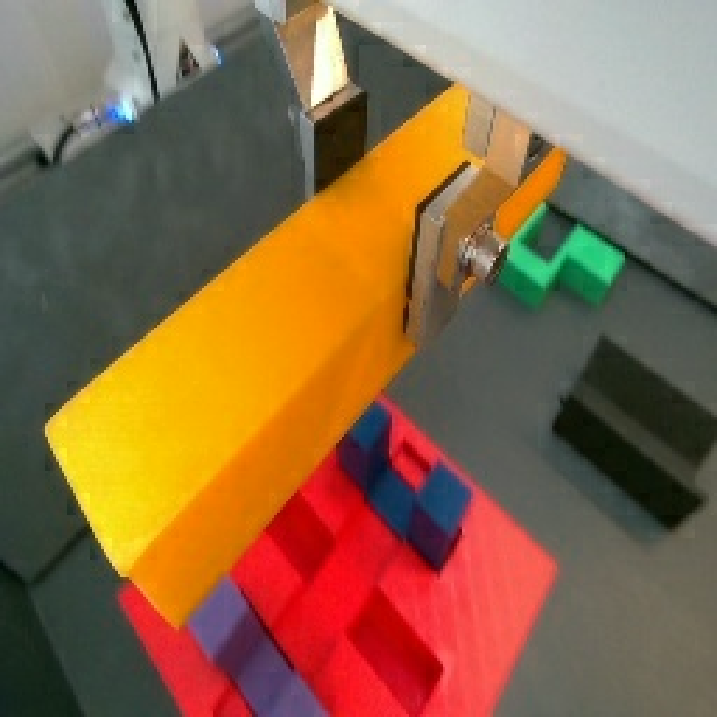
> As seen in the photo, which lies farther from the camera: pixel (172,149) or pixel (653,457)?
pixel (172,149)
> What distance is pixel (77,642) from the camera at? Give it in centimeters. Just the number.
35.2
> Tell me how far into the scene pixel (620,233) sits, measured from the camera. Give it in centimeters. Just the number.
54.2
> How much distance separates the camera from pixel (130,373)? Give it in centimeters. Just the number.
11.8
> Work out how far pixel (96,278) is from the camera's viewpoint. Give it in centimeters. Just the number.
39.1
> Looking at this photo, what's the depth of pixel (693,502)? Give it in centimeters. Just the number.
35.8
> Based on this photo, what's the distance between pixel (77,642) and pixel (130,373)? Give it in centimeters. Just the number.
33.1
